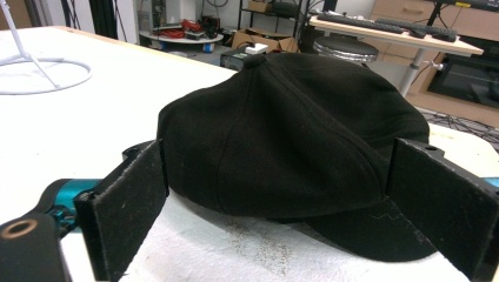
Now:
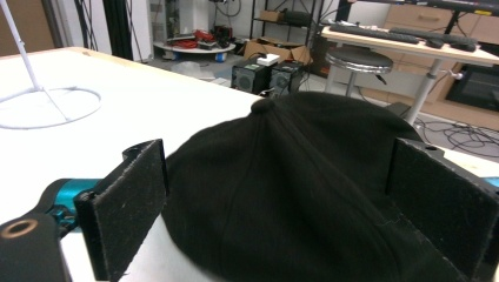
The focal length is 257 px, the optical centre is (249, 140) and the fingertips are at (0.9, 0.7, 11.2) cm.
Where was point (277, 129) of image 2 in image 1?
[268, 80]
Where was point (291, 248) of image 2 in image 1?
[284, 176]
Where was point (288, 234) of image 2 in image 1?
[281, 164]
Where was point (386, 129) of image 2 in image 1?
[371, 89]
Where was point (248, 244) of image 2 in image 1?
[244, 174]
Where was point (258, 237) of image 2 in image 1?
[253, 168]
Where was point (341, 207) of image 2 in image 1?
[330, 138]
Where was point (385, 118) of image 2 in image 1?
[370, 77]
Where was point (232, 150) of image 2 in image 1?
[225, 100]
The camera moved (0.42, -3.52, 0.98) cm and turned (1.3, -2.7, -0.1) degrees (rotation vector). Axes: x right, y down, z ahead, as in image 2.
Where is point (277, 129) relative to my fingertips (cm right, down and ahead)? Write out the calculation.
Same point in image 1: (268, 80)
Lens distortion: small
With the camera's turn undone = (268, 80) rotated by (-1.3, 2.7, 0.1) degrees = (280, 86)
Disparity in y = 86 - 129 = -43 px
Pixels from centre = 86 - 140 = -54 px
Depth = (focal length * move down - pixels from centre * move ahead) / disparity = (257 * (-3.52) - (-54) * 0.98) / (-43) = (-904.64 - (-52.92)) / (-43) = -851.72 / (-43) = 19.8 cm
Right of the camera = (x - centre x) * depth / focal length = (277 - 249) * 19.8 / 257 = 2.2 cm
Down from the camera = (y - centre y) * depth / focal length = (129 - 140) * 19.8 / 257 = -0.8 cm
From the fingertips = (right, down, depth) - fingertips = (2.2, -0.8, 19.8) - (0.9, 0.7, 11.2) = (1.3, -1.5, 8.6) cm
Between the fingers? no
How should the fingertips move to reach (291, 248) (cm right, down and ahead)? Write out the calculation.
Same point in image 1: (284, 176)
Lens distortion: small
With the camera's turn undone = (284, 176) rotated by (-1.3, 2.7, 0.1) degrees = (296, 182)
Disparity in y = 182 - 248 = -66 px
Pixels from centre = 182 - 140 = 42 px
Depth = (focal length * move down - pixels from centre * move ahead) / disparity = (257 * (-3.52) - 42 * 0.98) / (-66) = (-904.64 - 41.16) / (-66) = -945.8 / (-66) = 14.3 cm
Right of the camera = (x - centre x) * depth / focal length = (291 - 249) * 14.3 / 257 = 2.3 cm
Down from the camera = (y - centre y) * depth / focal length = (248 - 140) * 14.3 / 257 = 6.0 cm
From the fingertips = (right, down, depth) - fingertips = (2.3, 6.0, 14.3) - (0.9, 0.7, 11.2) = (1.4, 5.3, 3.1) cm
Between the fingers? no
